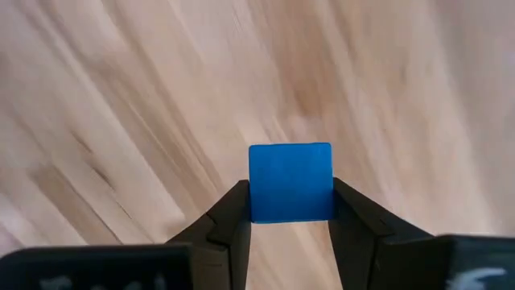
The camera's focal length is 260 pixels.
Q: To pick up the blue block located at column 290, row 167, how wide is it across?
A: Approximately 2.8 cm
